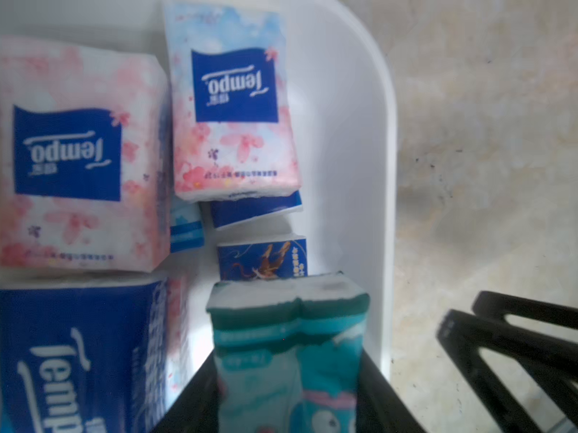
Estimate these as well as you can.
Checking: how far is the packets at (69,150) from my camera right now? Roughly 8.5 cm from the viewpoint.
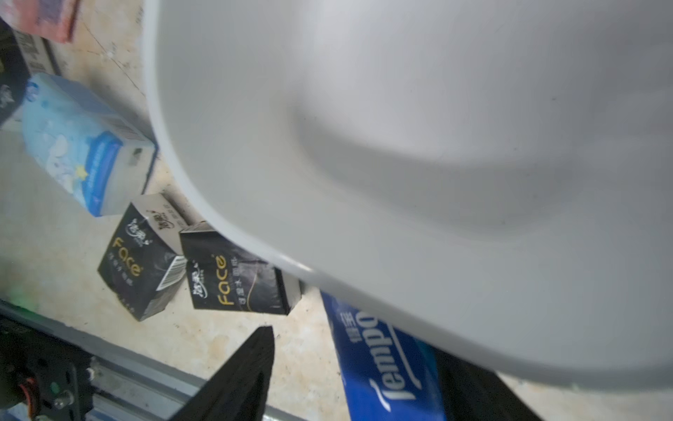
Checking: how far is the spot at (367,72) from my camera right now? Roughly 11.5 cm from the viewpoint.
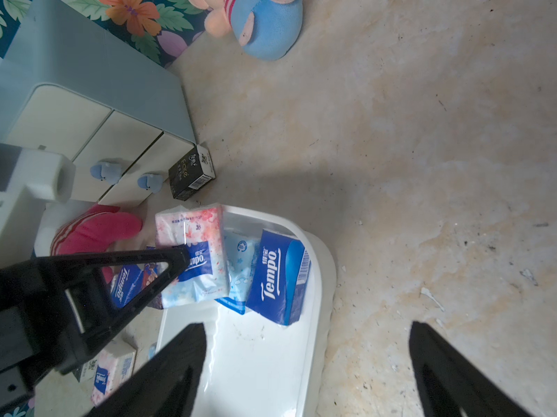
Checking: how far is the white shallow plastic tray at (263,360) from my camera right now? Roughly 25.4 cm from the viewpoint.
